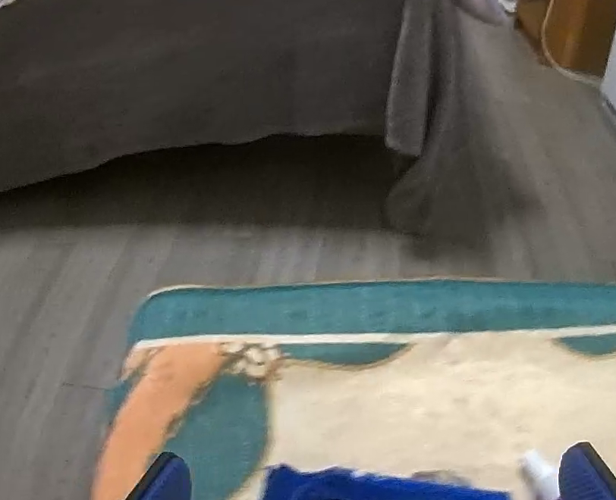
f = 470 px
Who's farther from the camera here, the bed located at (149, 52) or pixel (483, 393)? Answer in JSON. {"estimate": "bed located at (149, 52)"}
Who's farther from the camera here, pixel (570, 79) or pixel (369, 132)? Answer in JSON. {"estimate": "pixel (570, 79)"}
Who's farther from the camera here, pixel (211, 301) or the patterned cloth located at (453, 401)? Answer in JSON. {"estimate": "pixel (211, 301)"}
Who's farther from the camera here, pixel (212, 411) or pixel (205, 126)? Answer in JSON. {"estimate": "pixel (205, 126)"}
